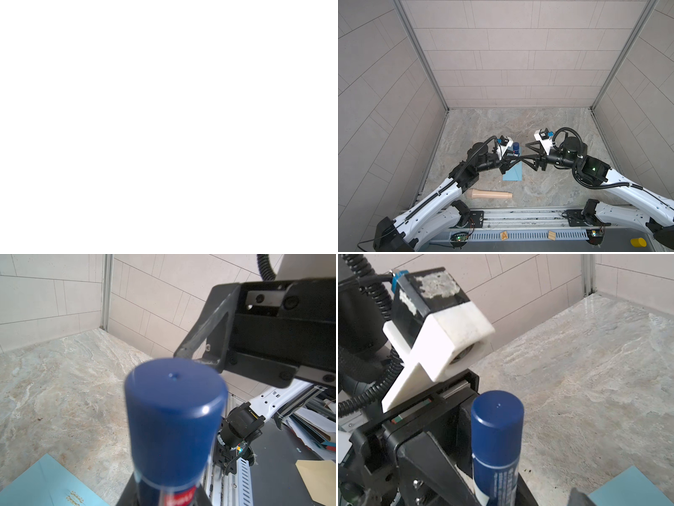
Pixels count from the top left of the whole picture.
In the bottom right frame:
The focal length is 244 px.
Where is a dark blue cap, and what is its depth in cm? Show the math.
Pixel: (497, 453)
Opposite edges: (471, 428), (522, 428)
Span in pixels = 522 - 471 = 51 px
Physical span ~ 2.3 cm
Depth = focal length * physical span / span in pixels = 244 * 2.3 / 51 = 11.0 cm
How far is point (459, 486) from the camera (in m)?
0.140
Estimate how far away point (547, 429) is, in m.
0.491
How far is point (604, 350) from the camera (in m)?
0.598
